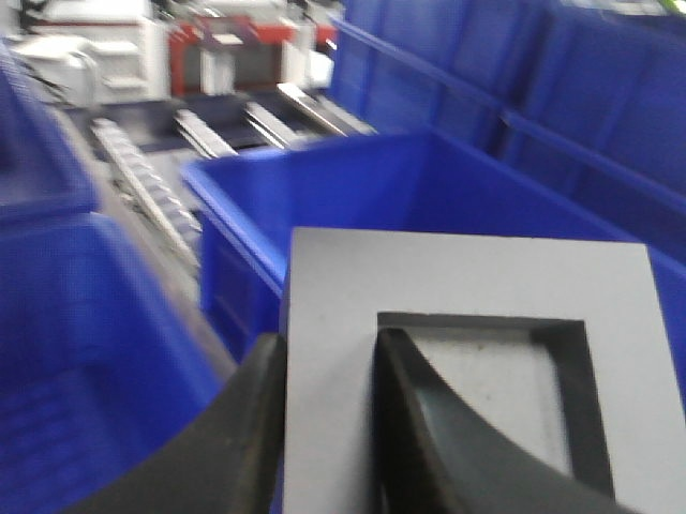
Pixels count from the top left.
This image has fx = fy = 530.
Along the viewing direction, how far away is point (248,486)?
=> 0.07 meters.
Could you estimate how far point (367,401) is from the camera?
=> 0.11 meters.
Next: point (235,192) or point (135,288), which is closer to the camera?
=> Point (135,288).
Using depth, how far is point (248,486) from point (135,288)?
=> 0.33 meters.
